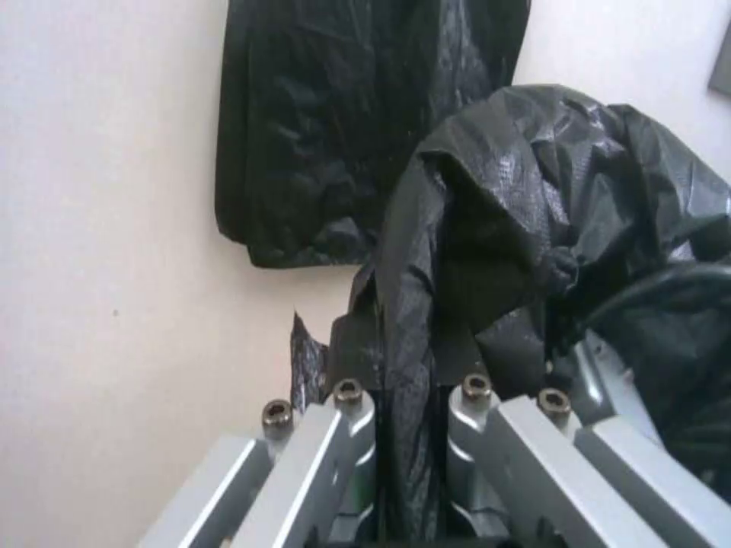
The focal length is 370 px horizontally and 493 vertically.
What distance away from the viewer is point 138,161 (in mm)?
365

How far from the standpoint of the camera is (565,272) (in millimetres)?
122

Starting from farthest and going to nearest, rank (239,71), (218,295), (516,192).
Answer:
(218,295)
(239,71)
(516,192)

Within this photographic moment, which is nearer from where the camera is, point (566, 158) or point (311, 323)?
point (566, 158)

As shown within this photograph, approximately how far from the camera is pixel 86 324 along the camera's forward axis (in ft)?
1.30

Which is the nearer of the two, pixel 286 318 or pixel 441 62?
pixel 441 62

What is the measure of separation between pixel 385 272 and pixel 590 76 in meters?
0.49

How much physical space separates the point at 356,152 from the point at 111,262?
0.893ft

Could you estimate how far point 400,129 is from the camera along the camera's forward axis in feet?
1.30

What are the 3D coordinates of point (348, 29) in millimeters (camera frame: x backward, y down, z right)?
(-353, -179, -18)

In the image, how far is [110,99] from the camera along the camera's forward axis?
34.3 cm

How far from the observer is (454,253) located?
13.1cm

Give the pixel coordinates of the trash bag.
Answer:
(533,199)

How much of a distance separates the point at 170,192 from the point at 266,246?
4.21 inches

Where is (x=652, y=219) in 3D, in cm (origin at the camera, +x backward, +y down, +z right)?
(-12.4, -1.5, 9.6)

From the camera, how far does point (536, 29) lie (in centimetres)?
42.9

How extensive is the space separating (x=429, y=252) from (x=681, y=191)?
88 mm

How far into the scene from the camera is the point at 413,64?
1.241 ft
